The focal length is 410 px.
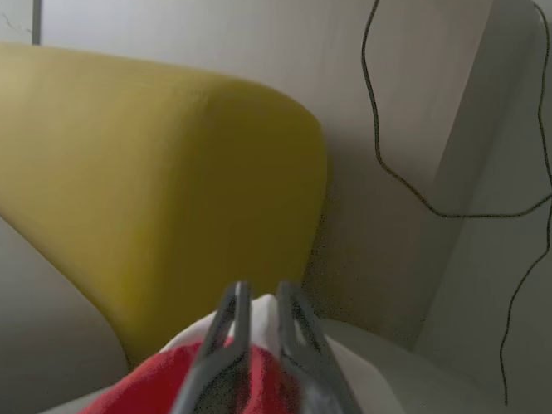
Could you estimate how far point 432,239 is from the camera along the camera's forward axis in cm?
66.5

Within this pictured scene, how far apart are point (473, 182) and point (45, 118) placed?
77.6cm

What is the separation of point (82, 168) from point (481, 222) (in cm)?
70.1

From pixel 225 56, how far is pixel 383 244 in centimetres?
51.9

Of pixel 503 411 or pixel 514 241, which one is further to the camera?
pixel 514 241

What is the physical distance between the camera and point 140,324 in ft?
1.815

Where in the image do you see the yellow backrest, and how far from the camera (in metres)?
[128, 184], 0.552 metres

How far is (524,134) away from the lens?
2.429ft

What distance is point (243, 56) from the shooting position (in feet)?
2.792

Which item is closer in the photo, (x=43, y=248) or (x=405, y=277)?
(x=405, y=277)

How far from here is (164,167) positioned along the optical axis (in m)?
0.515

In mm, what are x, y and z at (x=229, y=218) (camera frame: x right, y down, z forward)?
(-63, 16, 554)

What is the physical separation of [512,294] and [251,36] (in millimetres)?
693

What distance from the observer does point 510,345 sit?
0.734m

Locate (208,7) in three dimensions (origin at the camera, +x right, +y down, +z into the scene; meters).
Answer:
(-0.144, -0.425, 0.916)

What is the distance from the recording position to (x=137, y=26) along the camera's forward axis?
3.603 feet

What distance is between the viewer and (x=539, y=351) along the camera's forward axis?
0.705 m
